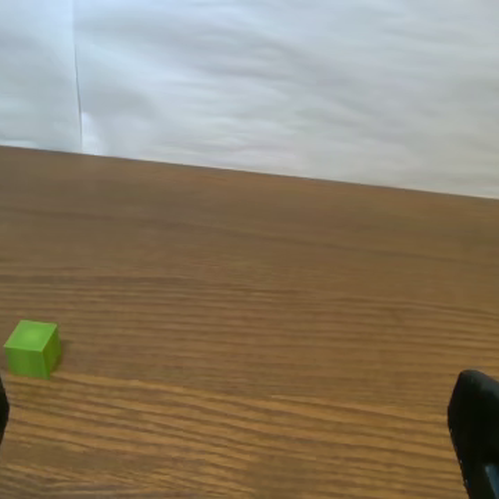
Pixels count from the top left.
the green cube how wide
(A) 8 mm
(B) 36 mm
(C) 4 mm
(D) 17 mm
B
